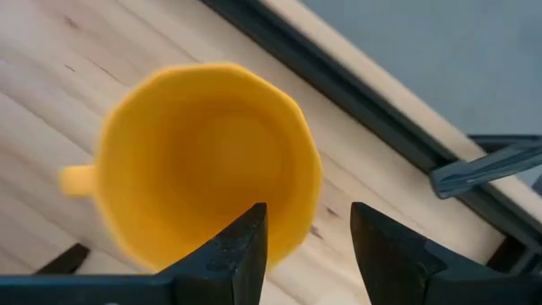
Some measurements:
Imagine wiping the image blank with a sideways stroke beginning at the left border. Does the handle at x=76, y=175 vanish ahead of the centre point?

yes

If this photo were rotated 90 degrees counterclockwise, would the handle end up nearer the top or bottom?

bottom

